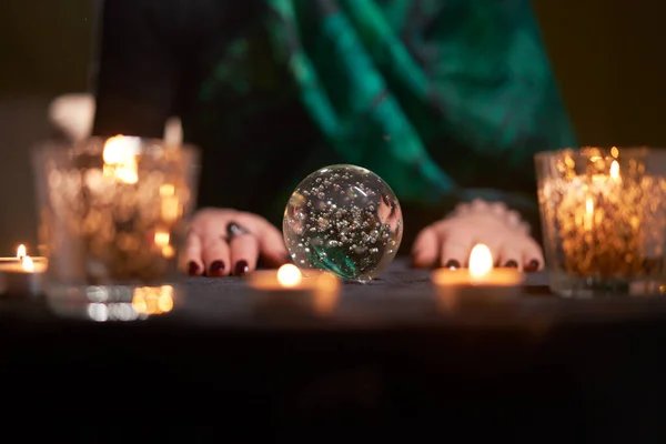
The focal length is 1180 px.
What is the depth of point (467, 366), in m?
0.493
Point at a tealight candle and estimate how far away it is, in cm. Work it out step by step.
Position in the image: (294, 291)
Opposite edges: (249, 288), (337, 293)
Size in pixels = √((337 - 249)² + (293 - 288)²) = 88 px
Actual size ≈ 4.0 cm
Distance from the camera = focal length × actual size / size in pixels = 1180 × 4.0 / 88 = 53.6 cm
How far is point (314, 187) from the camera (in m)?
0.708
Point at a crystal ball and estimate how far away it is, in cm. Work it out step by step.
Position in the image: (343, 223)
Opposite edges: (286, 205), (401, 239)
Size in pixels = √((401 - 286)² + (239 - 205)²) = 120 px
Actual size ≈ 7.1 cm
Distance from the camera = focal length × actual size / size in pixels = 1180 × 7.1 / 120 = 69.8 cm
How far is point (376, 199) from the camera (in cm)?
70.7
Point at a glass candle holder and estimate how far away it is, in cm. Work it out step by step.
Position in the image: (113, 215)
Opposite edges: (67, 302), (153, 140)
Size in pixels = √((153 - 67)² + (302 - 140)²) = 183 px
Actual size ≈ 8.4 cm
Distance from the camera = focal length × actual size / size in pixels = 1180 × 8.4 / 183 = 54.2 cm
